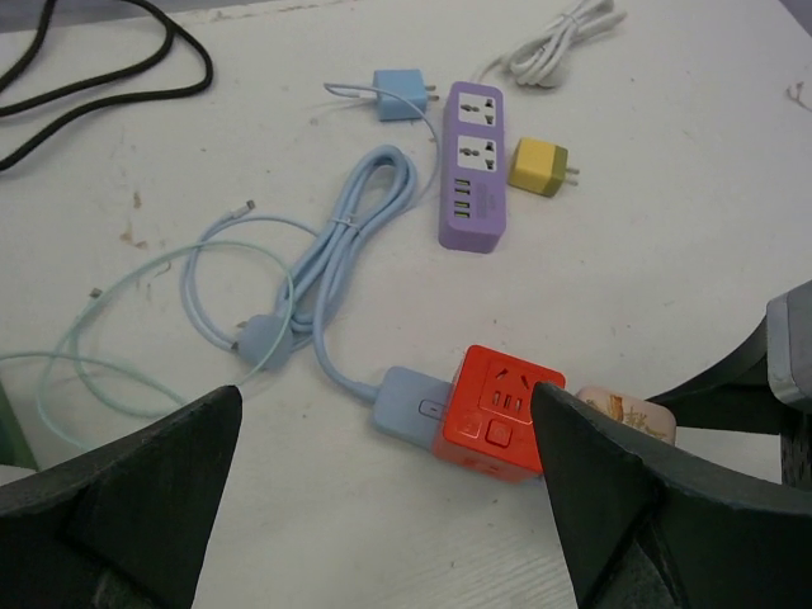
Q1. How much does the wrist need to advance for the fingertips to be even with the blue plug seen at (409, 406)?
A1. 9.3 cm.

